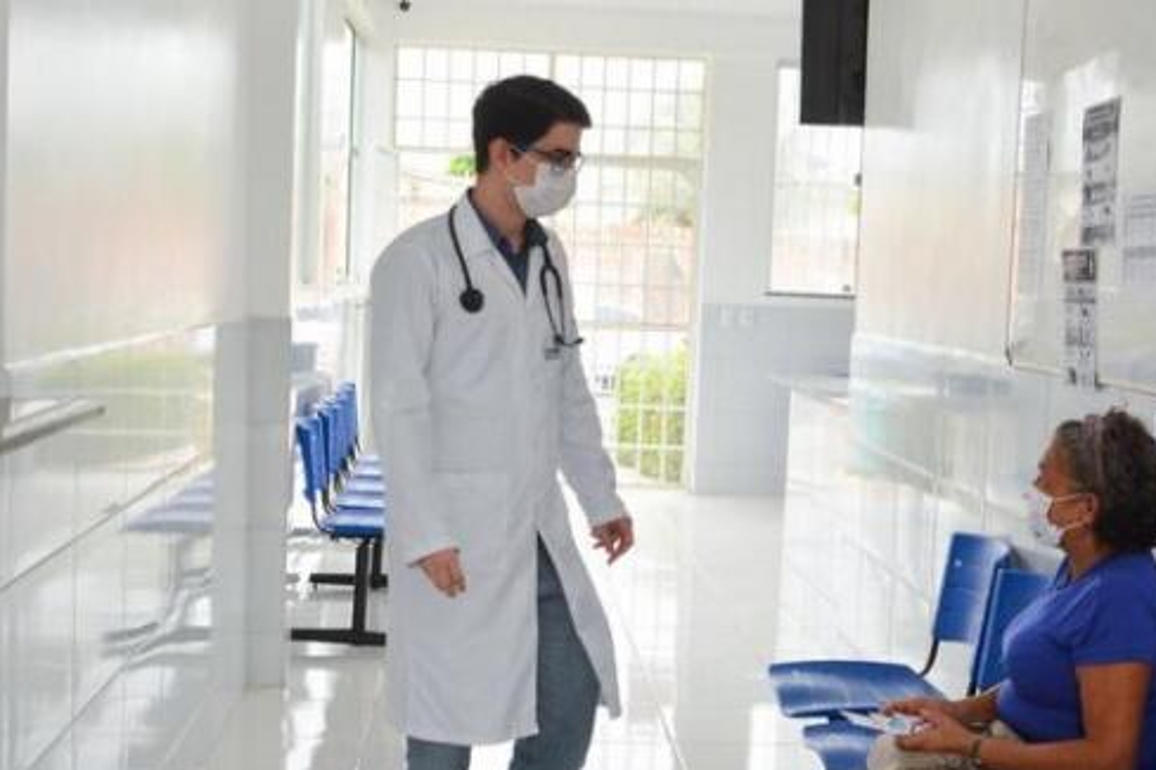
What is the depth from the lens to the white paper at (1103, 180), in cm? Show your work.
Opposite edges: (1102, 101), (1096, 247)
True size across the line of sight: about 25.3 cm
Size in the image = sqrt((1102 - 1096)^2 + (247 - 101)^2) = 146 px
Focal length: about 1830 px
Distance = focal length * true size / size in the image = 1830 * 25.3 / 146 = 317.1 cm
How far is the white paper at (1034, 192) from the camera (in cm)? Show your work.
Opposite edges: (1037, 111), (1029, 294)
True size across the line of sight: about 36.1 cm
Size in the image = sqrt((1037 - 1029)^2 + (294 - 111)^2) = 183 px
Distance = focal length * true size / size in the image = 1830 * 36.1 / 183 = 361.0 cm
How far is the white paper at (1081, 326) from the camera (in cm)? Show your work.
Opposite edges: (1079, 247), (1079, 384)
True size across the line of sight: about 24.4 cm
Size in the image = 384 - 247 = 137 px
Distance = focal length * true size / size in the image = 1830 * 24.4 / 137 = 325.9 cm
